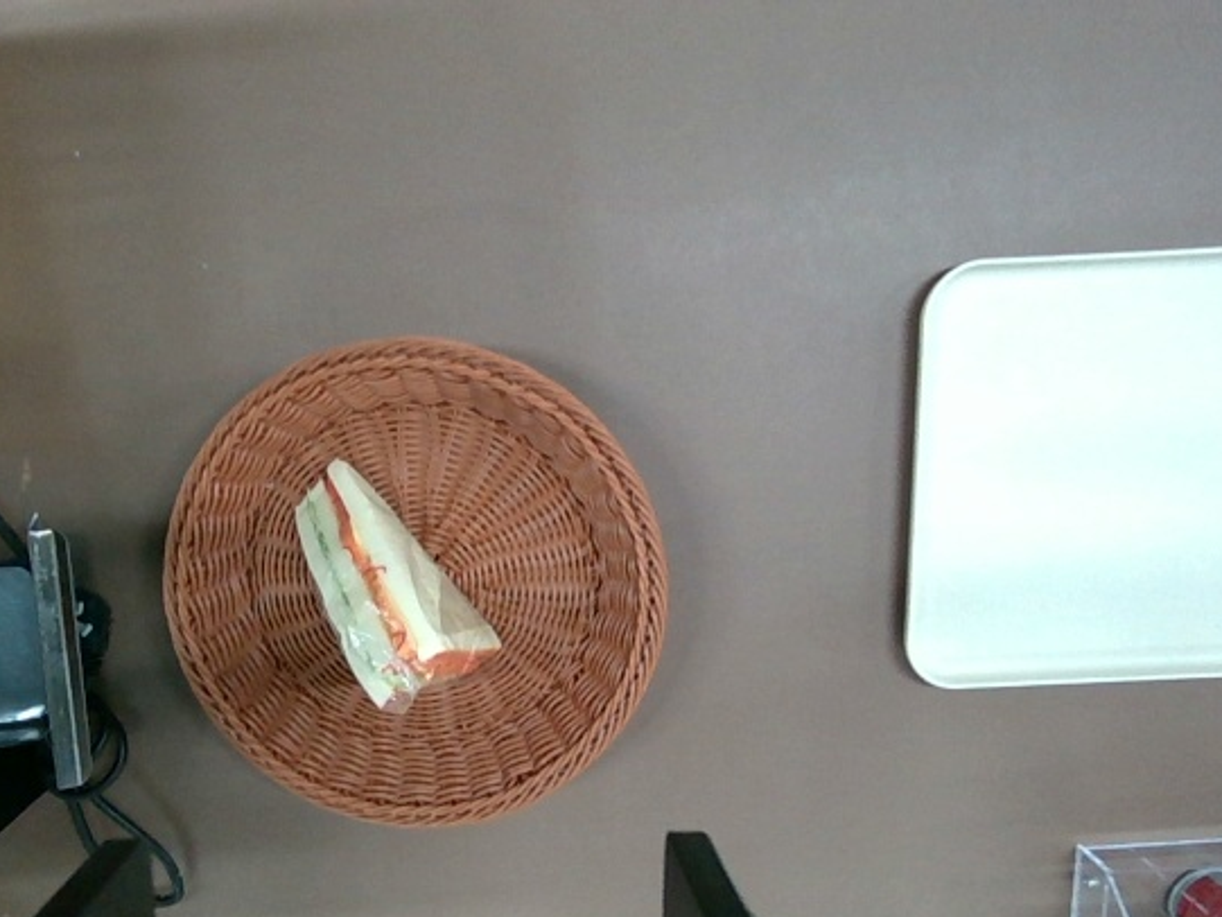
Which is farther out, the round reddish-brown wicker basket or the sandwich?
Options: the sandwich | the round reddish-brown wicker basket
Answer:
the round reddish-brown wicker basket
In this image, is the round reddish-brown wicker basket narrower than 72 cm?
Options: Yes | No
Answer:
Yes
How far apart, point to point, are the cream tray at (1074,461) and the sandwich at (387,583)?
Options: 42 cm | 76 cm | 23 cm
Answer:
42 cm
For this image, determine the depth of the cream tray.
Options: 54 cm | 80 cm
Answer:
54 cm
